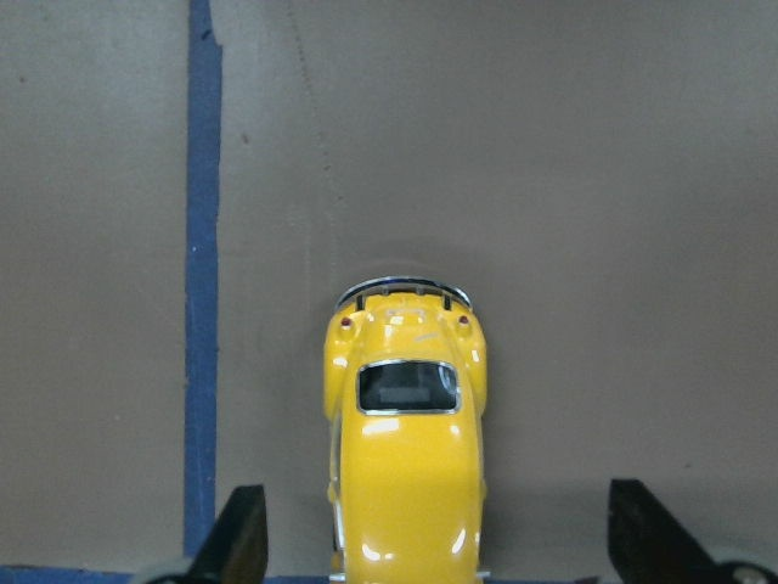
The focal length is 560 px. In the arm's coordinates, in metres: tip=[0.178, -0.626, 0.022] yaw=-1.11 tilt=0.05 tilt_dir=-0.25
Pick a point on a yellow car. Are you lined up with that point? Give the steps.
Yellow car: at (404, 347)
Spot straight below the gripper: (434, 499)
Gap right in the picture: about -0.008 m
Gap up in the picture: about 0.044 m
Picture right, in the arm's axes = (cos(yaw), sin(yaw)) = (cos(-1.11), sin(-1.11)) = (0.445, -0.896)
Picture up, in the arm's axes = (-sin(yaw), cos(yaw)) = (0.896, 0.445)
Move = gap right * picture right + gap up * picture up = -0.008 * (0.445, -0.896) + 0.044 * (0.896, 0.445) = (0.036, 0.027) m
New position = tip + move = (0.178, -0.626) + (0.036, 0.027) = (0.214, -0.599) m
Distance to move = sqrt(0.036^2 + 0.027^2) = 0.045 m
Lined up (within 0.02 m)? 0.045 >= 0.02, so no
